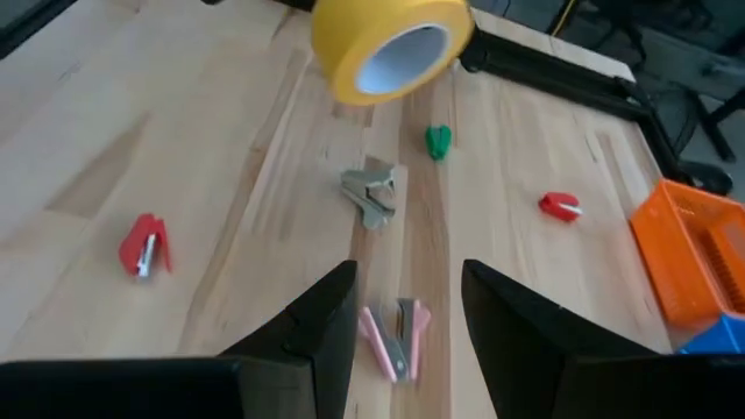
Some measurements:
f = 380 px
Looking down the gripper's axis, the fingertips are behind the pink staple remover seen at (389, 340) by 11 centimeters.
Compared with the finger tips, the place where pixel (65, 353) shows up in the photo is lower.
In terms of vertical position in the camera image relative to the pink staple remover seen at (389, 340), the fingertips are further up.
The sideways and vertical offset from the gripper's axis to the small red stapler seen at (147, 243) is 17 centimeters to the left and 5 centimeters down.
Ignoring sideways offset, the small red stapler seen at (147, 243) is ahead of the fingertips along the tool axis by 13 centimeters.
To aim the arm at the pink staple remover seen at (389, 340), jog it 0 centimeters to the left and 12 centimeters down.
